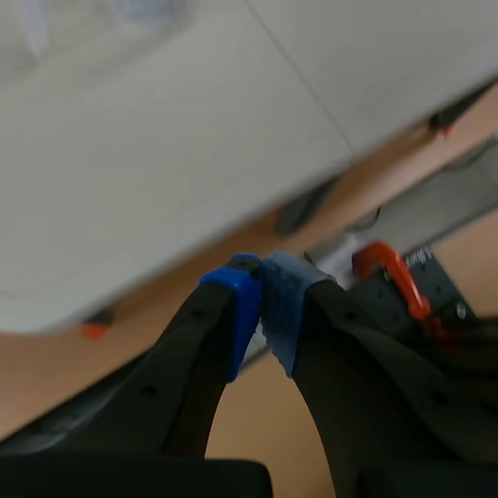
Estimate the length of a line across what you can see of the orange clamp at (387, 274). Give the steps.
True size ≈ 10.5 cm
Opposite edges: (362, 249), (428, 315)
Size in pixels = √((428 - 362)² + (315 - 249)²) = 93 px
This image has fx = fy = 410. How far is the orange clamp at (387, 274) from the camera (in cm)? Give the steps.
Depth = focal length · true size / size in pixels = 410 · 10.5 / 93 = 46.3 cm
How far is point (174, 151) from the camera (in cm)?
27.2
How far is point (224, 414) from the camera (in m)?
0.437
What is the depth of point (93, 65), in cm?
28.3
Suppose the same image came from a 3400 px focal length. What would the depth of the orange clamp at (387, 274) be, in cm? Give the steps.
Depth = focal length · true size / size in pixels = 3400 · 10.5 / 93 = 383.9 cm
